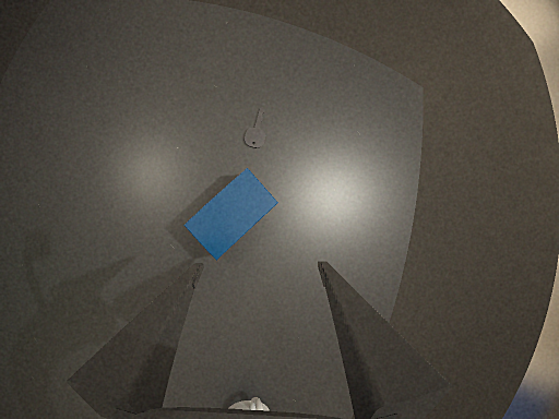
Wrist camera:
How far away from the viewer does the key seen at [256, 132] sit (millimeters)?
About 331 mm from the camera.

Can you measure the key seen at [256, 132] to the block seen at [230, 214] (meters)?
~0.124 m

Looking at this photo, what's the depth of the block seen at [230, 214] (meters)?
About 0.276 m.

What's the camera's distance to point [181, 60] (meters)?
0.309 m.

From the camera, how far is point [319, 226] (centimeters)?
About 35.3 cm.

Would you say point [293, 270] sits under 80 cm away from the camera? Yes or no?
yes

